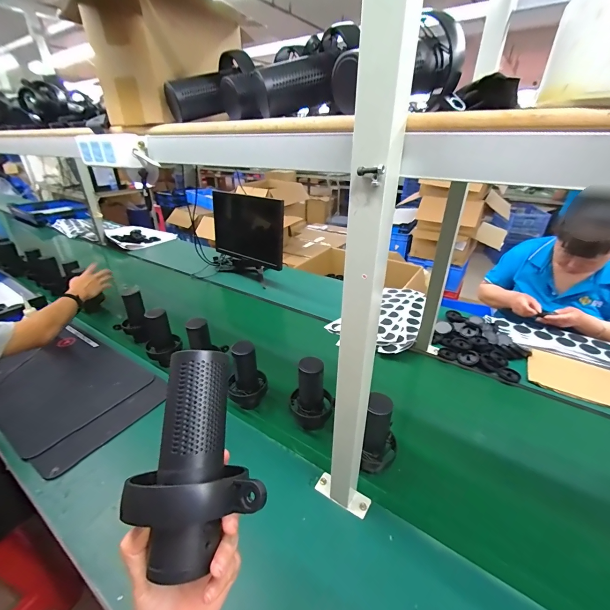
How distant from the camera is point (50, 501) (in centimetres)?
54.2

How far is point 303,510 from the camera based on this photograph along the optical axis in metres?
0.556

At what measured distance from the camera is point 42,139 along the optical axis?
2.191 ft

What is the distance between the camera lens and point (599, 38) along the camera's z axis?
0.682 feet

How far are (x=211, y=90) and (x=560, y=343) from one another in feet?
3.647

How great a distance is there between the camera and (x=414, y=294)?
1218 mm

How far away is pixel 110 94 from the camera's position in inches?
18.95

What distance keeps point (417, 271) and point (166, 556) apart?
5.003 feet

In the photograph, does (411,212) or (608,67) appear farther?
(411,212)

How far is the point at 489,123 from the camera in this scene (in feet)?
0.842

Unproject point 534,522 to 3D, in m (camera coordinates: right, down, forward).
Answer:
(0.466, 0.440, 0.619)

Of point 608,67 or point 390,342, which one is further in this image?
point 390,342

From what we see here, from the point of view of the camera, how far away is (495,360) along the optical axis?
87.3cm

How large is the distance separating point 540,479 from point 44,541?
4.219 feet

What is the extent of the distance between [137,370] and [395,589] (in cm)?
74.2

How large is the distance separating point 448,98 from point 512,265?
3.294ft

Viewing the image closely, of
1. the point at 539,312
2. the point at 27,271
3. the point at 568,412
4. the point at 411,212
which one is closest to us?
the point at 568,412

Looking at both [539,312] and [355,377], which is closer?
[355,377]

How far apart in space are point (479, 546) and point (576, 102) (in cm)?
80.4

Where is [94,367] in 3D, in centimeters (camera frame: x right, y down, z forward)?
(-61.2, 18.2, 88.7)

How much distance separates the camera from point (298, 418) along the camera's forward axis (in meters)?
0.706

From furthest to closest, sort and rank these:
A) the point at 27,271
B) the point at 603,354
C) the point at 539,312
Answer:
the point at 27,271, the point at 539,312, the point at 603,354

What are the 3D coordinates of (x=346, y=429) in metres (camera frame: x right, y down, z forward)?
(0.062, 0.186, 0.454)
